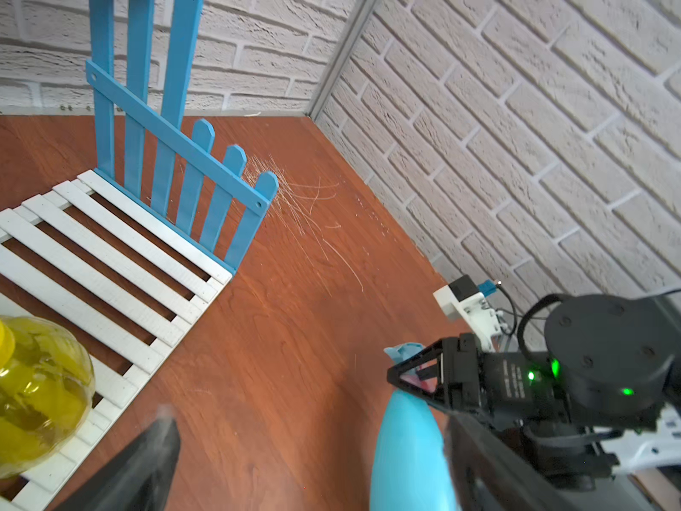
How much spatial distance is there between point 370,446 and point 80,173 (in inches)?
19.87

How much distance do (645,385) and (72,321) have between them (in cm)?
44.2

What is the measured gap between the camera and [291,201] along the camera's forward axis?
0.55 metres

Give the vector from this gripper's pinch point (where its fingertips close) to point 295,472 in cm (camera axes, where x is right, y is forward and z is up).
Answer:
(-4.1, 21.2, -16.9)

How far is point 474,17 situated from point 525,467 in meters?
0.71

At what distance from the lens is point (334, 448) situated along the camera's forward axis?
343mm

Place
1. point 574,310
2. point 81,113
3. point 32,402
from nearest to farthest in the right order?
point 32,402
point 574,310
point 81,113

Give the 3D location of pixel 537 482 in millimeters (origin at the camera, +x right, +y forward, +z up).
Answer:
(44, 67, -48)

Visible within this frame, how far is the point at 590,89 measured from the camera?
521mm

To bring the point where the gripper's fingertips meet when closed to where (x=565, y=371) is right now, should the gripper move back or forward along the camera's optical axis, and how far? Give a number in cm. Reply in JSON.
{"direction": "forward", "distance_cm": 12.2}

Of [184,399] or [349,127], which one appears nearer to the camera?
[184,399]

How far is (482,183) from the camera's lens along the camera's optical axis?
2.119ft

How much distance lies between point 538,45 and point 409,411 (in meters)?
0.60

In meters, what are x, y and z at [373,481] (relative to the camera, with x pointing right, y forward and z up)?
(0.032, 0.285, -0.212)

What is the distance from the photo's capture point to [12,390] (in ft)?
0.44

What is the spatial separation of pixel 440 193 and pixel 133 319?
0.64 m

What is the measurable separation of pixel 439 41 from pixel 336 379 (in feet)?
2.10

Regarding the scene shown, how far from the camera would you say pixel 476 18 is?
0.57m

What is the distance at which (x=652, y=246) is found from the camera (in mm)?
537

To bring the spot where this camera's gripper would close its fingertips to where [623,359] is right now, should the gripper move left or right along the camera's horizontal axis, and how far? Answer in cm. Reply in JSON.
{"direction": "right", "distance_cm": 18.7}

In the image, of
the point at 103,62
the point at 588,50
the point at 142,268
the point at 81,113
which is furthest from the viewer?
the point at 588,50

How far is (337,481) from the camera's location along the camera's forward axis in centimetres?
32.5

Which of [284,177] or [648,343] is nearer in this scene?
[648,343]

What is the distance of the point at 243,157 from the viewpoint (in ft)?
0.91

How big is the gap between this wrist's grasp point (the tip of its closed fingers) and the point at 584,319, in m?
0.22

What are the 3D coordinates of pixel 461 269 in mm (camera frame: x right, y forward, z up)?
(288, 727, -33)

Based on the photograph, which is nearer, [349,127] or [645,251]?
[645,251]
